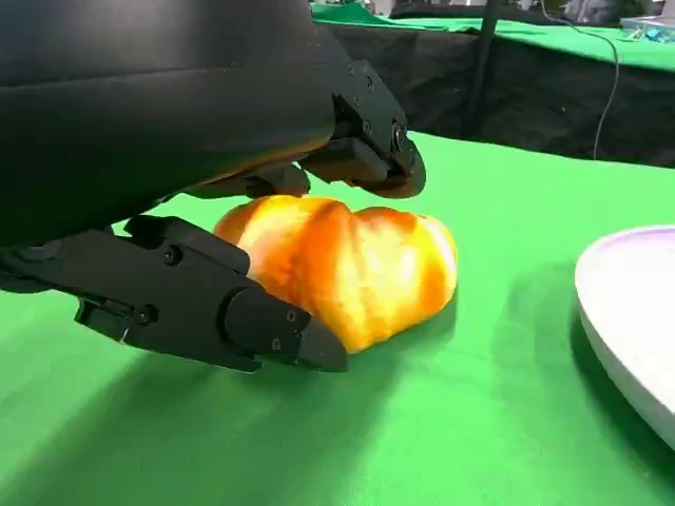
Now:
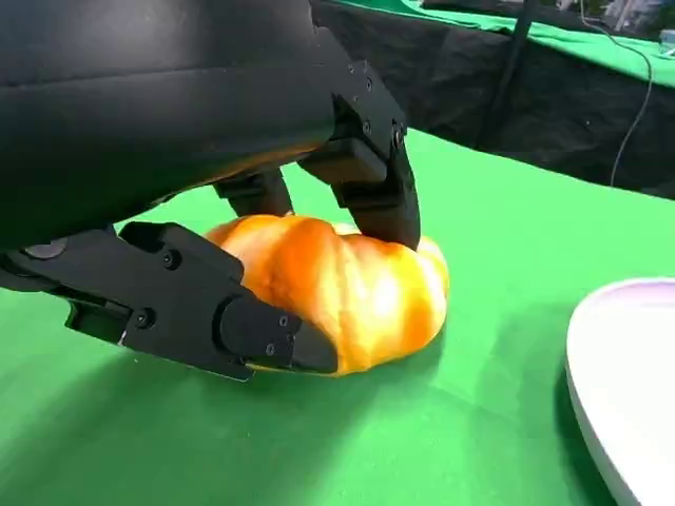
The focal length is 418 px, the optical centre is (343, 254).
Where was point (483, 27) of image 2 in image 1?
[451, 29]
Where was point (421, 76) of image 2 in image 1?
[397, 82]
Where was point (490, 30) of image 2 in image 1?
[458, 31]
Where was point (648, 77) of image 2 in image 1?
[614, 60]
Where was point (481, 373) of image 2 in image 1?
[496, 329]
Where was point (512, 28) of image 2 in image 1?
[478, 28]
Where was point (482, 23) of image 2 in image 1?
[450, 26]
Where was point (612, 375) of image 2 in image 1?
[623, 316]
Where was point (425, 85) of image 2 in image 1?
[402, 91]
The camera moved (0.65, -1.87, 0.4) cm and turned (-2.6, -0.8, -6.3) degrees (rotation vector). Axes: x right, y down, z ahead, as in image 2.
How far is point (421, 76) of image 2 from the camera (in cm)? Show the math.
Same point in image 1: (397, 82)
Lens distortion: small
Corrected for the turn = (397, 82) rotated by (2.6, 0.8, 6.3) degrees = (424, 67)
Parallax in y = 67 - 76 = -9 px, too small to triangulate
Depth ≈ 82.7 cm
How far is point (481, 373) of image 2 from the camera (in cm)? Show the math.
Same point in image 1: (496, 329)
Lens distortion: small
Corrected for the turn = (496, 329) rotated by (2.6, 0.8, 6.3) degrees = (493, 326)
Parallax in y = 326 - 373 = -47 px
Pixels from centre = 326 - 254 = 72 px
Depth = (focal length · move down - pixels from centre · move ahead) / parallax = (418 · (-1.87) - 72 · 0.4) / (-47) = (-781.66 - 28.8) / (-47) = -810.46 / (-47) = 17.2 cm
